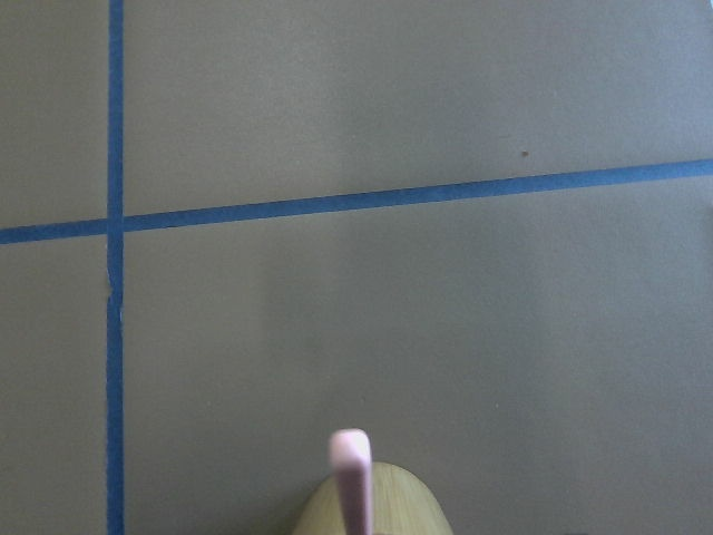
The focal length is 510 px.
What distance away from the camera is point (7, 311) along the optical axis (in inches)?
12.45

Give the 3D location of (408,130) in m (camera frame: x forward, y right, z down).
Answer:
(0.335, 0.033, -0.088)

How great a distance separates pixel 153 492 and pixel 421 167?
0.252 metres

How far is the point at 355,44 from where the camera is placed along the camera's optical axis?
1.138ft

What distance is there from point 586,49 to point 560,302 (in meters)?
0.172

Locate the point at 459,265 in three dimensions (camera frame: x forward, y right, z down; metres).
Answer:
(0.318, 0.063, 0.000)

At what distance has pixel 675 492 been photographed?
0.293 meters

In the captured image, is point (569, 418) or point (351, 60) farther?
point (351, 60)

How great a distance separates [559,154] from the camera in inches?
13.02

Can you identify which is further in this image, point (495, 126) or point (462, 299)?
point (495, 126)

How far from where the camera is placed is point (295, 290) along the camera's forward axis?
317 millimetres

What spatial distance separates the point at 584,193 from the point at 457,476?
7.48 inches

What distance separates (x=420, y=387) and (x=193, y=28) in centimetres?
28.1

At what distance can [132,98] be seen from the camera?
34.1 centimetres

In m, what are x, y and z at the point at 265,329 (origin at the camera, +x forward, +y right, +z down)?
(0.313, -0.056, 0.039)

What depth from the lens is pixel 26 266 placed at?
321 mm

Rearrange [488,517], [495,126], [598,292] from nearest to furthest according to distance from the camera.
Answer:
[488,517] < [598,292] < [495,126]

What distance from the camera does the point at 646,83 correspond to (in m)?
0.339

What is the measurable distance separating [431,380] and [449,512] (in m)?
0.073

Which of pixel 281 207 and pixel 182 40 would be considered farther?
pixel 182 40

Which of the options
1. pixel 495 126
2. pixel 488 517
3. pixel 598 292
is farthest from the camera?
pixel 495 126

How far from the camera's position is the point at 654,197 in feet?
1.065

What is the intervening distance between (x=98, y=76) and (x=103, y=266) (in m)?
0.131
